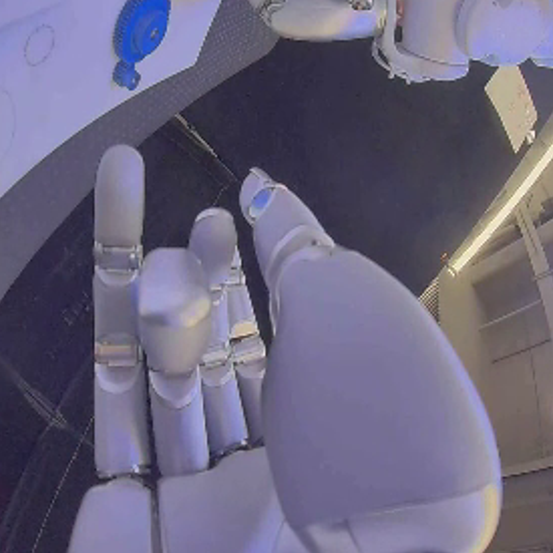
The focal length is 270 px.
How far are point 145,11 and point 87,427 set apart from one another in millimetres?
788

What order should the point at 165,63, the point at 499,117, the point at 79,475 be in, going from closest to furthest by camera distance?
the point at 165,63
the point at 79,475
the point at 499,117

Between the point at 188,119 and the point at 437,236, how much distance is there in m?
1.13

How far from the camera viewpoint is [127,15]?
0.16 metres

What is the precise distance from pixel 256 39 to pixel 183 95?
9.25 inches

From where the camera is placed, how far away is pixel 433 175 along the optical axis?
963 mm

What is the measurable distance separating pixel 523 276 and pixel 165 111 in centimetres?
327.7

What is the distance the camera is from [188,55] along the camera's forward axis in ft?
1.03

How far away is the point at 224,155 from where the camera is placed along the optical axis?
1.03 meters

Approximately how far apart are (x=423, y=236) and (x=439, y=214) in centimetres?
10.7

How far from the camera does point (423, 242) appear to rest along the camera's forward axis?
3.586 ft

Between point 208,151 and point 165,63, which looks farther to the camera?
point 208,151

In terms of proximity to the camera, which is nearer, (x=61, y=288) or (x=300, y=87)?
(x=61, y=288)

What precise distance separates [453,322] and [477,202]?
166.0cm

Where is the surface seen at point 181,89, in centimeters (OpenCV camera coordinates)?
(-15.1, -23.4, 37.5)

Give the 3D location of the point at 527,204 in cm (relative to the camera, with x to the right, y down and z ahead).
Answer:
(269.4, -65.2, 210.0)

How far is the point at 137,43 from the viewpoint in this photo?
7.20 inches

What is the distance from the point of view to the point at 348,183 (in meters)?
1.03

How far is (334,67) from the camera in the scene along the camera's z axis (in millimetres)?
834

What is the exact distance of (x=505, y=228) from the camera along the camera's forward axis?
2302 millimetres

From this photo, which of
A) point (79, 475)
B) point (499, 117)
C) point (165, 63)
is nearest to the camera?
point (165, 63)

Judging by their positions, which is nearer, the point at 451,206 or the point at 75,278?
the point at 75,278

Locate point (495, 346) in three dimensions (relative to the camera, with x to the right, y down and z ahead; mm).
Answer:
(2486, 641, 2415)
